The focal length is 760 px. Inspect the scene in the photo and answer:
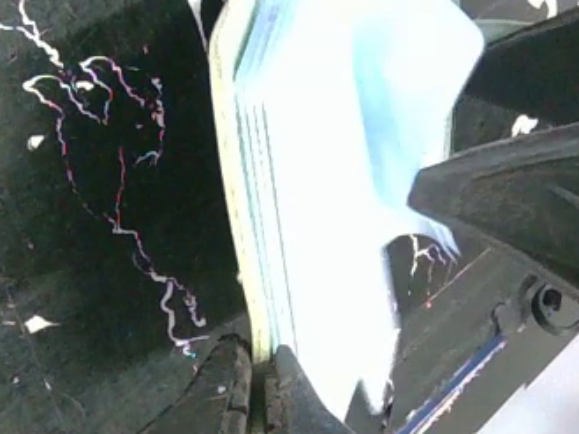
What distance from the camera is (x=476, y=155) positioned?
186 millimetres

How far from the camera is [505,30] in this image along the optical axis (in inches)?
10.44

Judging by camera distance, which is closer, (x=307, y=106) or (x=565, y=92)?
(x=307, y=106)

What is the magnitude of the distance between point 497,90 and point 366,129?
0.073 meters

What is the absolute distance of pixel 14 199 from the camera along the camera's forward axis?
0.509 feet

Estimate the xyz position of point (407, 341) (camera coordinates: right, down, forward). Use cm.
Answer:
(4.8, 5.1, 30.7)

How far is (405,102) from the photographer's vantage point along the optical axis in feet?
0.630

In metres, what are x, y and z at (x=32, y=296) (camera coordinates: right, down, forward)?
(-0.057, 0.018, 0.166)

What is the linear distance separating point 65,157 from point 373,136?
7.6 cm

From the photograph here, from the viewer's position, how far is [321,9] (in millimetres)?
179

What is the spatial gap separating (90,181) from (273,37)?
0.166 ft

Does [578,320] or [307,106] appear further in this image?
[578,320]

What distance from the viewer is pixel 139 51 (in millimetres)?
165

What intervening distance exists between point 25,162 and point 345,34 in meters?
0.079

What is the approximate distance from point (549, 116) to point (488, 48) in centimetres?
3.1

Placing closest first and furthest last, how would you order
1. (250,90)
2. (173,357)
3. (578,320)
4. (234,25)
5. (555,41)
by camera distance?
(250,90) → (234,25) → (173,357) → (555,41) → (578,320)

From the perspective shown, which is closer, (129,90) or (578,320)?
(129,90)

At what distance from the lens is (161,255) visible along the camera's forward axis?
0.191 m

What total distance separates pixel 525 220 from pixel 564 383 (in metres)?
0.331

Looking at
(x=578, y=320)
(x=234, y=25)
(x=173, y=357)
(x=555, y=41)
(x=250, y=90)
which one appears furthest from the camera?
(x=578, y=320)

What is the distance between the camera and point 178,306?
7.93 inches

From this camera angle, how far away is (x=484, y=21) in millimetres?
259

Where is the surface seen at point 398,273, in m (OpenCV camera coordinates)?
(0.040, 0.021, 0.279)
